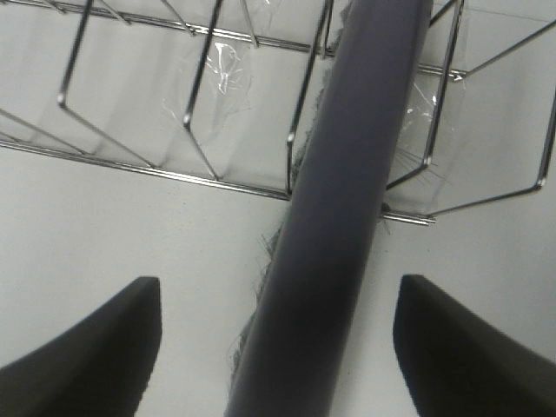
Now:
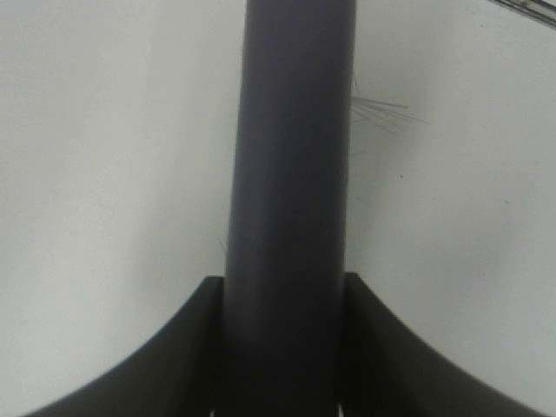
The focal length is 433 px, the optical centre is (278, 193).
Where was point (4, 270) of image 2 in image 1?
out of view
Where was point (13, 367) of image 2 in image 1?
out of view
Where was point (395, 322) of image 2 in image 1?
on the gripper
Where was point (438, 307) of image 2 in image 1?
out of view
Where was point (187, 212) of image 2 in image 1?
out of view
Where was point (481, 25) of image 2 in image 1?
[184, 204]
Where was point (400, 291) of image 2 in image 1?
out of view
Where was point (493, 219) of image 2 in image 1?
[222, 373]
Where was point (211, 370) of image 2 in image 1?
on the gripper
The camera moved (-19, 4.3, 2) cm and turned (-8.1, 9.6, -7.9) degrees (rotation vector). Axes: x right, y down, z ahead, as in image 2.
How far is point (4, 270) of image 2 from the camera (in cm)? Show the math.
Match in image 1: out of view, so can't triangulate
Depth by eye ≈ 19.2 cm
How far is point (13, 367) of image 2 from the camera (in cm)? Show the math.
Match in image 1: out of view, so can't triangulate
Depth by eye ≈ 19.6 cm
